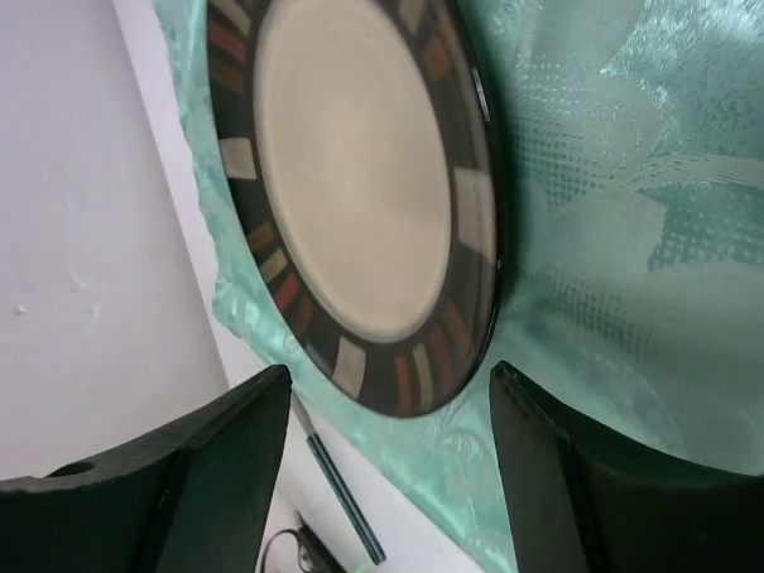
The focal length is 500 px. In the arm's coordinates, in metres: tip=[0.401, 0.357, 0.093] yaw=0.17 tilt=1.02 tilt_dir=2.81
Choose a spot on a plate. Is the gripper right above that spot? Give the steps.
Plate: at (358, 138)
Spot straight below the gripper: (487, 332)
Offset right in the image ≈ -0.086 m
Offset up in the image ≈ 0.054 m
Image right, in the arm's axes = (cos(yaw), sin(yaw)) = (cos(0.17), sin(0.17)) = (0.986, 0.169)
Image up, in the arm's axes = (-sin(yaw), cos(yaw)) = (-0.169, 0.986)
Move = offset right * image right + offset up * image up = -0.086 * (0.986, 0.169) + 0.054 * (-0.169, 0.986) = (-0.094, 0.039) m
New position = tip + move = (0.401, 0.357) + (-0.094, 0.039) = (0.307, 0.396) m
Length of the move = sqrt((-0.094)^2 + 0.039^2) = 0.102 m
Lined up (within 0.02 m)? 0.102 >= 0.02, so no
